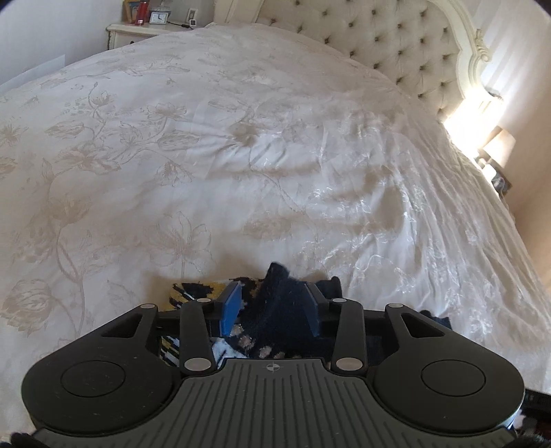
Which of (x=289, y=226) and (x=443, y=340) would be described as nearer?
(x=443, y=340)

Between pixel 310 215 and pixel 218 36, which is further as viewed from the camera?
pixel 218 36

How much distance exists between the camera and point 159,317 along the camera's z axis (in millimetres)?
87

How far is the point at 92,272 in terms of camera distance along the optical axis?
7.22 inches

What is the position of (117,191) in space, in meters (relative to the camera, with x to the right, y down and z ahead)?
(-0.169, -0.043, 0.241)

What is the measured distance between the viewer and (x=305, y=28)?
1098mm

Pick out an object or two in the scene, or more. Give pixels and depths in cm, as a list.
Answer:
- nightstand [137,31]: 93.4 cm

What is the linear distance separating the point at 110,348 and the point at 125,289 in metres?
0.150

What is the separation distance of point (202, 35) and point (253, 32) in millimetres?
345

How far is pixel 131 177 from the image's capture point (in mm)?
260

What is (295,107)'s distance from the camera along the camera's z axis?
1.831 ft

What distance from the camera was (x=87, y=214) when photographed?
210 mm

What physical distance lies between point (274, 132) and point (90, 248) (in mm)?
353

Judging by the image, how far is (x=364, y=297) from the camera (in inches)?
11.13

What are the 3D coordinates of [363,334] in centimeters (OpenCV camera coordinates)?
(2.9, 3.3, 7.4)

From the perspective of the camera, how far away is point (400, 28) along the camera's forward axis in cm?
94.5

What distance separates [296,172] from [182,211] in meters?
0.191

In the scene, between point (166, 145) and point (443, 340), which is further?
point (166, 145)
